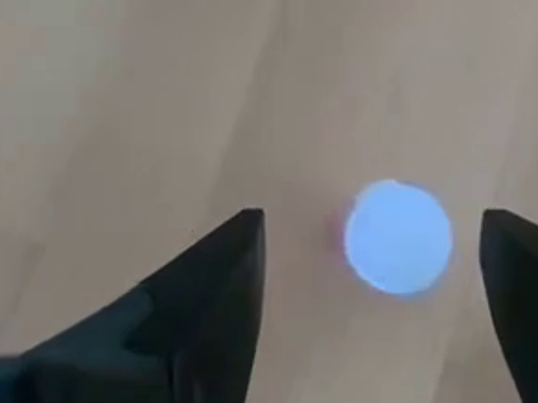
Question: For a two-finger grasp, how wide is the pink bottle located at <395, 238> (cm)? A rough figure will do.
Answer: 3 cm

